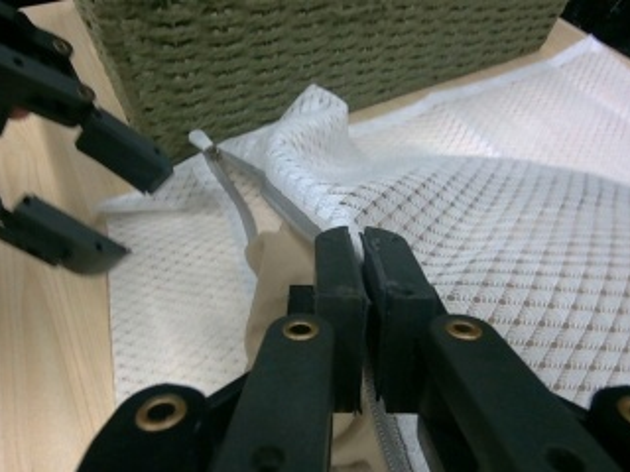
Q1. How far away does the surface at 22,138 sit from the point where this was shot? Report lengths in cm. Answer in a sentence.
A1. The depth is 30.1 centimeters.

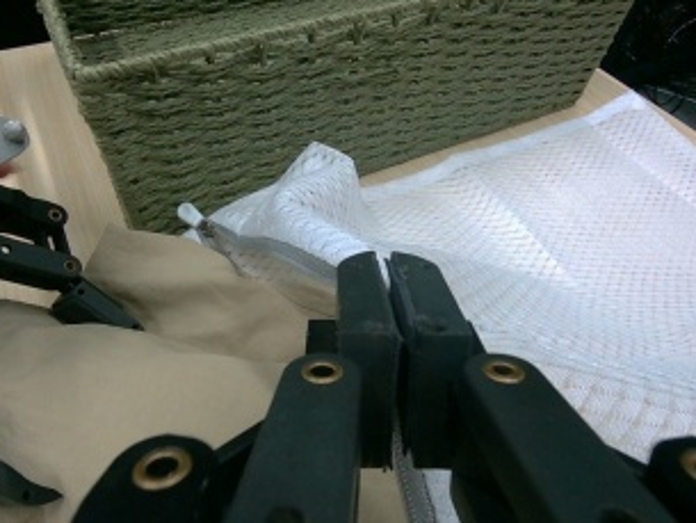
Q2. How far away does the surface at 532,224 sit from the point where this was shot? Report lengths in cm. Answer in a sentence.
A2. The depth is 33.3 centimeters.

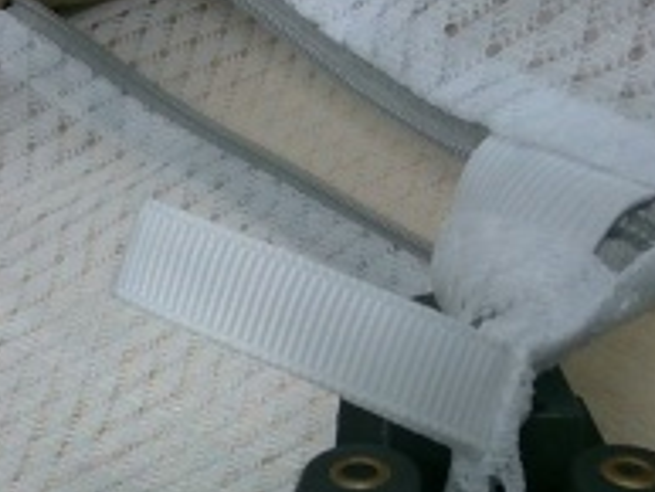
Q3. How far away does the surface at 537,218 sit from the point where this was shot? Report lengths in cm. Answer in a sentence.
A3. The depth is 10.6 centimeters.

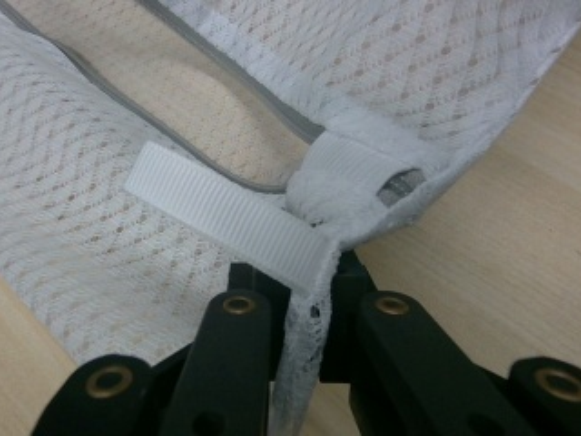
Q4. How far away does the surface at 331,124 sit from the point where this was shot? Report lengths in cm. Answer in a sentence.
A4. The depth is 13.3 centimeters.

